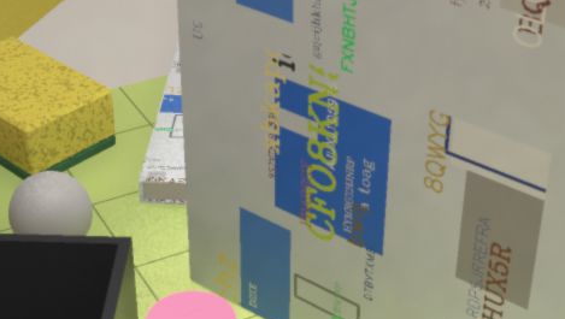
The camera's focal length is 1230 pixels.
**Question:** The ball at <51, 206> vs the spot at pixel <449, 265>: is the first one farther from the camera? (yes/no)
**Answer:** Yes

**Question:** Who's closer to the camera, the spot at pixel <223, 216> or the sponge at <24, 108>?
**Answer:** spot at pixel <223, 216>

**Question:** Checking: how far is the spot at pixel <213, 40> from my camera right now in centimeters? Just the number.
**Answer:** 48.5

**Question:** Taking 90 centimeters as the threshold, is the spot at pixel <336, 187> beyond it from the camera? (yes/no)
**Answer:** No

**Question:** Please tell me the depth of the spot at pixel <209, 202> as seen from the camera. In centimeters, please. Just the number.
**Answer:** 53.3

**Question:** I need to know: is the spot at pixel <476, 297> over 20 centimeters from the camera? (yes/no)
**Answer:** Yes

